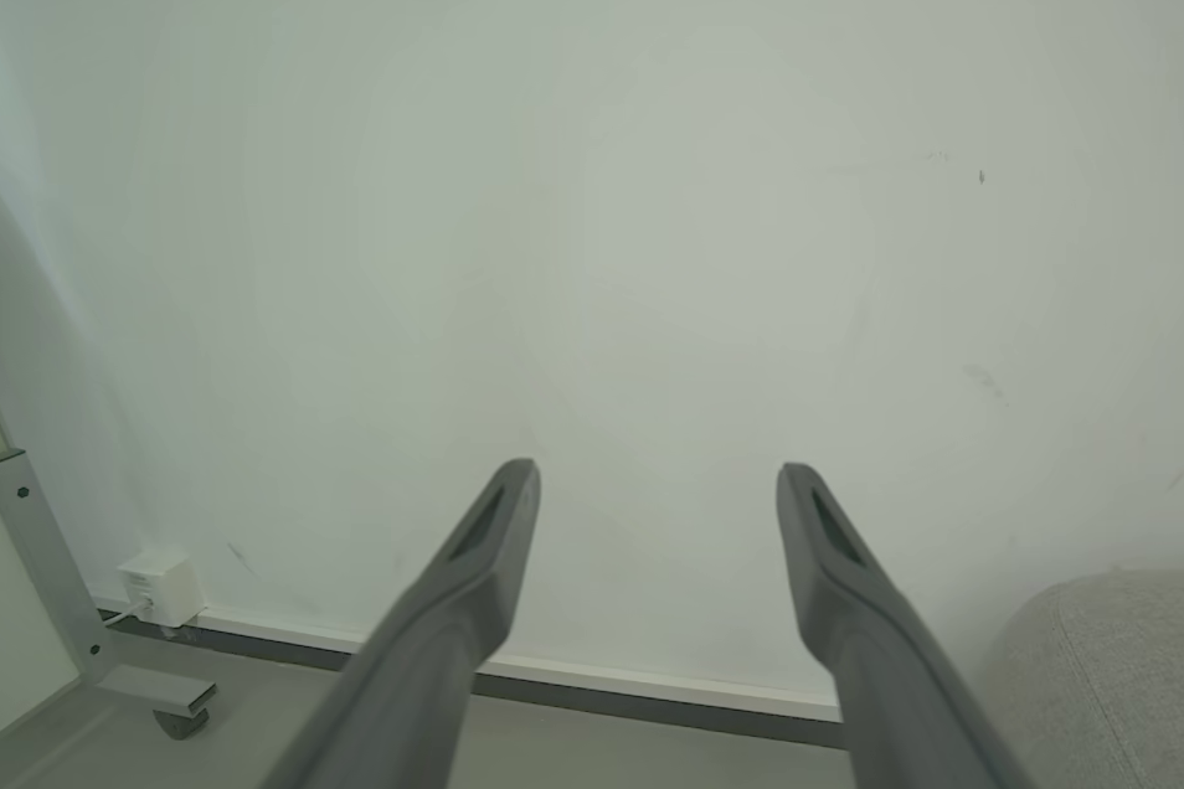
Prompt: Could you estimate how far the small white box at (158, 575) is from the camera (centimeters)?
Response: 81.3 centimeters.

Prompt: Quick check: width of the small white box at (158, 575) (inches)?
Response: 3.8 inches.

